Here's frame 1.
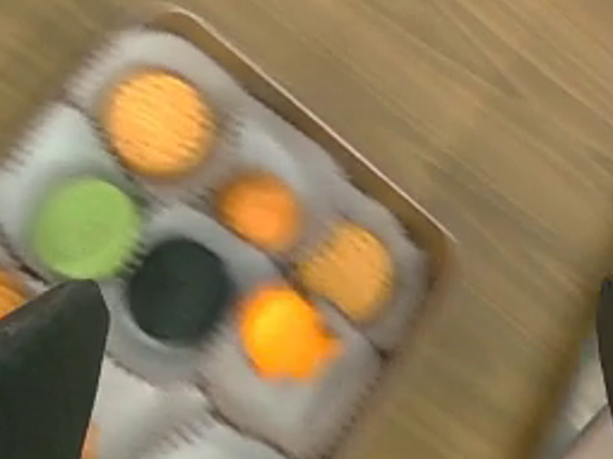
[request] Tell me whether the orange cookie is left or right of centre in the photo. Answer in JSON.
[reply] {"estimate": "left"}
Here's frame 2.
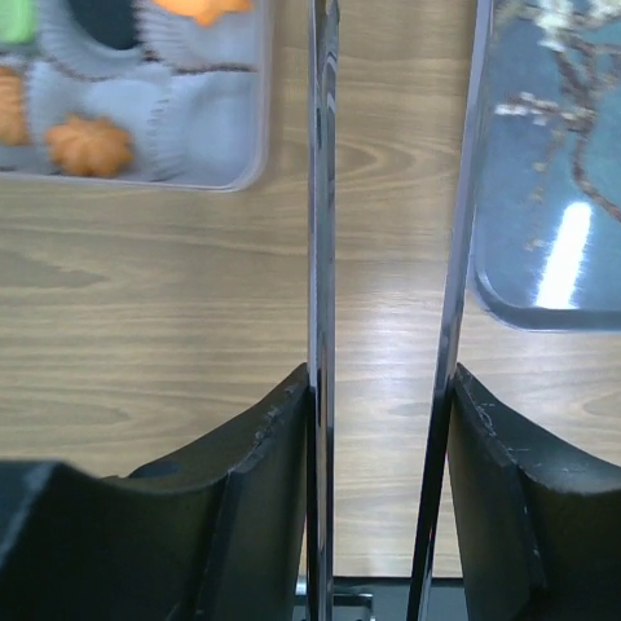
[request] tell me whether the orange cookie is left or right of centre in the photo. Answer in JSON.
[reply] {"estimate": "left"}
